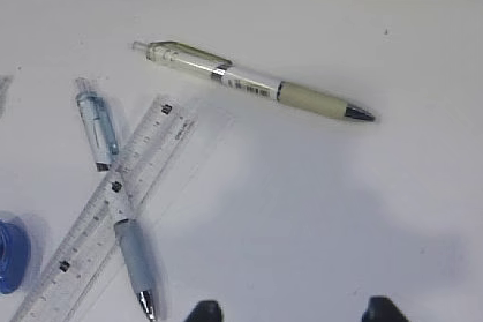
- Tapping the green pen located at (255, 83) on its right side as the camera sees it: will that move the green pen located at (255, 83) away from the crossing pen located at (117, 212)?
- no
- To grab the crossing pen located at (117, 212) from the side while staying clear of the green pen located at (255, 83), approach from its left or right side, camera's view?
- left
